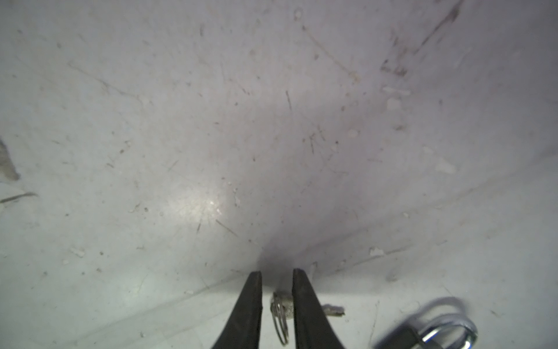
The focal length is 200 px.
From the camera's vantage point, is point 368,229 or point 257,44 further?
point 368,229

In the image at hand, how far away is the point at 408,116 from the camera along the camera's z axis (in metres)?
0.08

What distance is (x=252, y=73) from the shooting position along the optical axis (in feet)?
0.24

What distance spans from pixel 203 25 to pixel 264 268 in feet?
0.33

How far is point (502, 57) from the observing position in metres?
0.07

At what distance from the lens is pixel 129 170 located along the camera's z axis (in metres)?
0.09

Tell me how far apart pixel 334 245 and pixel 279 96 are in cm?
7.0

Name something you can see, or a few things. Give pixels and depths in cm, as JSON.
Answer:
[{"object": "padlock", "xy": [437, 329], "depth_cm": 10.0}, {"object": "small silver key", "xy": [283, 304], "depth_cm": 10.3}]

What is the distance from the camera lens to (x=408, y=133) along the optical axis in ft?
0.26

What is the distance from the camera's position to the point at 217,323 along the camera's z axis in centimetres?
10.9

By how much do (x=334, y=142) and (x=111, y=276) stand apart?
12.7cm

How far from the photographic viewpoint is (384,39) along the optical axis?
0.07 meters

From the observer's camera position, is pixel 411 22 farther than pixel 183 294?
No

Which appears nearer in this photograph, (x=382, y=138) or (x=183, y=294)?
(x=382, y=138)

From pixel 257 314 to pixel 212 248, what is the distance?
0.04m

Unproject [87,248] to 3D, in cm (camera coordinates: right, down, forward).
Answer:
(-9.3, 3.7, 9.6)

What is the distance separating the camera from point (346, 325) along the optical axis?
4.29 inches

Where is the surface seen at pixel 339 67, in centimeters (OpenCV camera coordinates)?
(2.4, -3.6, 7.4)
